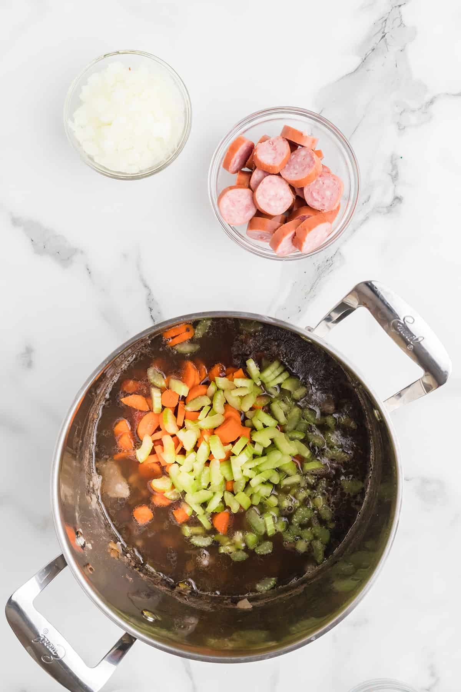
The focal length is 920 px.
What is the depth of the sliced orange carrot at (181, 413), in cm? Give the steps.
Edges: (182, 400), (179, 428)
Real span ≈ 2.4 cm
Apparent span = sqrt((182 - 179)^2 + (428 - 400)^2) = 28 px
Distance from the camera = focal length * real span / apparent span = 920 * 2.4 / 28 = 78.9 cm
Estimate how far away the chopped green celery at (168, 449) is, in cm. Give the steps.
Edges: (166, 434), (169, 464)
Real span ≈ 2.5 cm
Apparent span = sqrt((169 - 166)^2 + (464 - 434)^2) = 30 px
Distance from the camera = focal length * real span / apparent span = 920 * 2.5 / 30 = 76.7 cm
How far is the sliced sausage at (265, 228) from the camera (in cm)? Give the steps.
Edges: (247, 225), (281, 225)
Real span ≈ 2.7 cm
Apparent span = 281 - 247 = 34 px
Distance from the camera = focal length * real span / apparent span = 920 * 2.7 / 34 = 73.1 cm
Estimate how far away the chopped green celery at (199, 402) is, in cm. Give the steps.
Edges: (185, 410), (209, 397)
Real span ≈ 2.2 cm
Apparent span = sqrt((209 - 185)^2 + (410 - 397)^2) = 27 px
Distance from the camera = focal length * real span / apparent span = 920 * 2.2 / 27 = 75.0 cm
